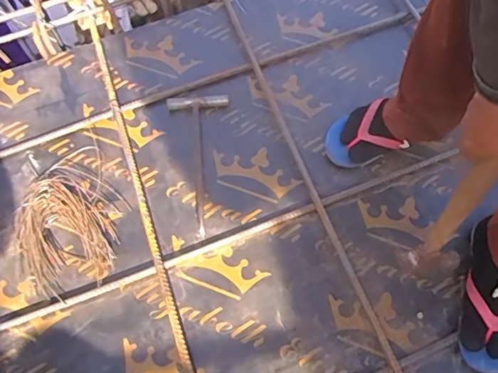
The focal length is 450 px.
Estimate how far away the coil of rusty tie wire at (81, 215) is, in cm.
76.5
